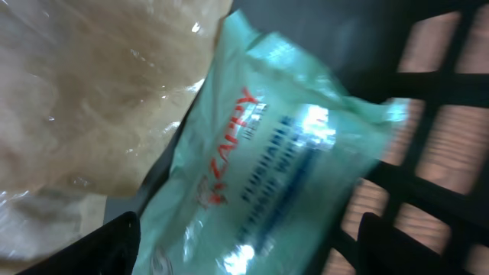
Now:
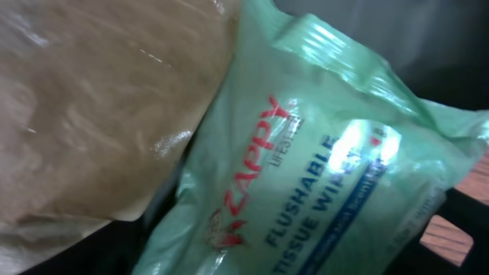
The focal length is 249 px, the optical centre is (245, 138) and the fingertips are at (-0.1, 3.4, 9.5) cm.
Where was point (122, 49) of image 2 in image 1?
[126, 57]
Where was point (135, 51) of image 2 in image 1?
[137, 59]
